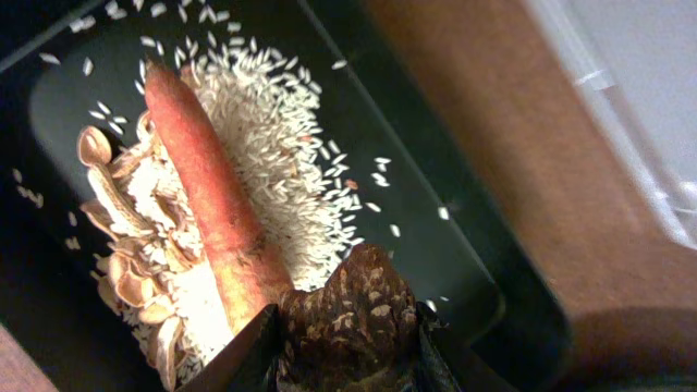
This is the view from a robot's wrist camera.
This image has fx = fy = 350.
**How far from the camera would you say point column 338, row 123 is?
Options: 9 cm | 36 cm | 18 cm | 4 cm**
18 cm

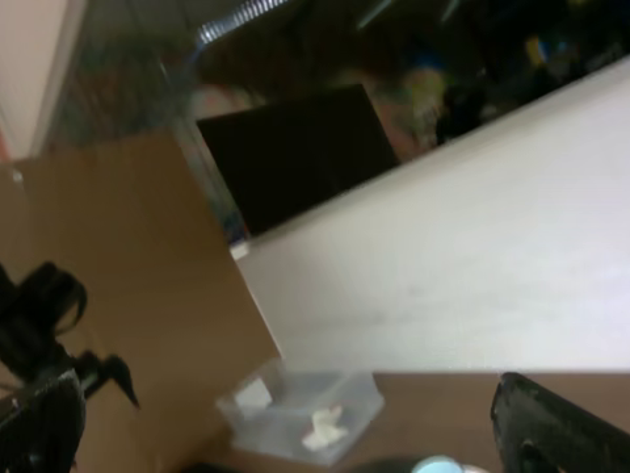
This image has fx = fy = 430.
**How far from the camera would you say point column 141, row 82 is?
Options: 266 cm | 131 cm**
266 cm

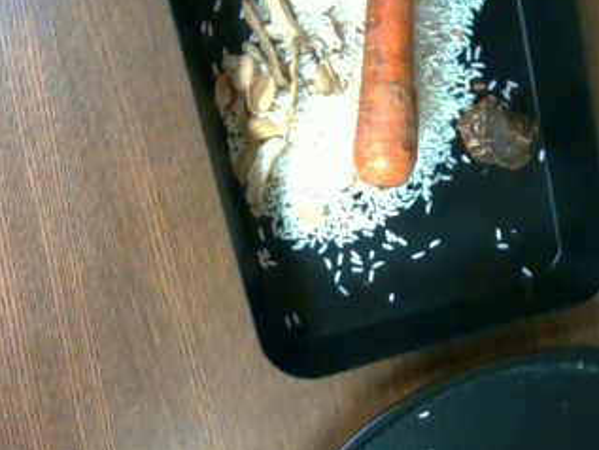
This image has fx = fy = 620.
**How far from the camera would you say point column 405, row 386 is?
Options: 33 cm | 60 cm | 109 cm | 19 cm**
33 cm

